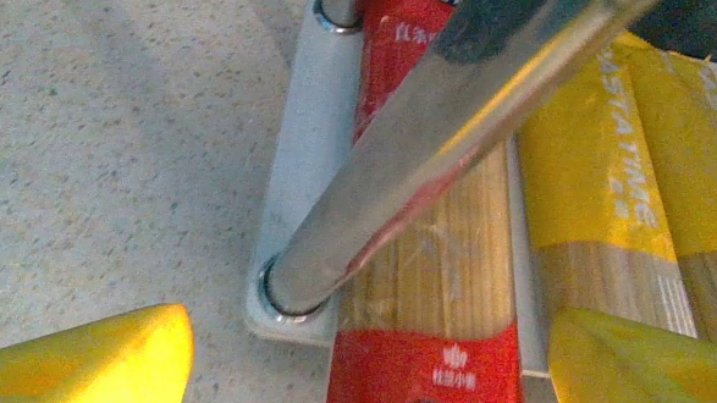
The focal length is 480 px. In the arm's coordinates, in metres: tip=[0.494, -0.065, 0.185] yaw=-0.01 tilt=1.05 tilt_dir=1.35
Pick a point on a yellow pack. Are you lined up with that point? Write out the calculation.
Yellow pack: at (590, 188)
Spot straight below the gripper: (250, 394)
Gap right in the image ≈ 0.144 m
Gap up in the image ≈ 0.091 m
Image right, in the arm's axes = (cos(yaw), sin(yaw)) = (cos(-0.01), sin(-0.01)) = (1.000, -0.010)
Image up, in the arm's axes = (-sin(yaw), cos(yaw)) = (0.010, 1.000)
Move = gap right × image right + gap up × image up = 0.144 × (1.000, -0.010) + 0.091 × (0.010, 1.000) = (0.145, 0.090) m
Target = tip + move = (0.494, -0.065) + (0.145, 0.090) = (0.639, 0.025) m
Length of the move = √(0.145² + 0.090²) = 0.171 m
Lined up (within 0.02 m)? 0.171 ≥ 0.02, so no
